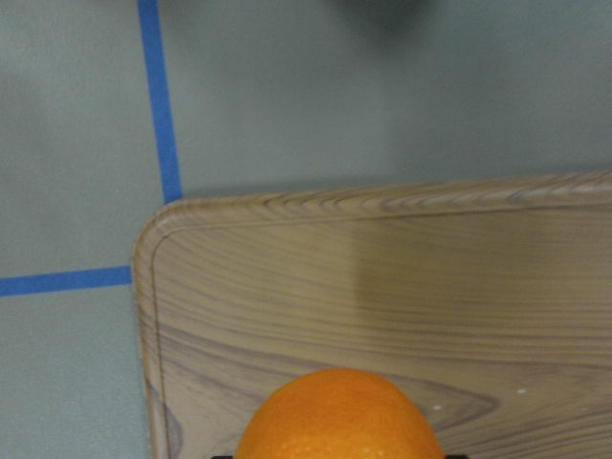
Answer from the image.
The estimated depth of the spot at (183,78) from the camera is 22.2cm.
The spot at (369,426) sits 12.3cm from the camera.
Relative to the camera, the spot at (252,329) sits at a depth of 22.3cm.
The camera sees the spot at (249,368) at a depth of 22.5cm.
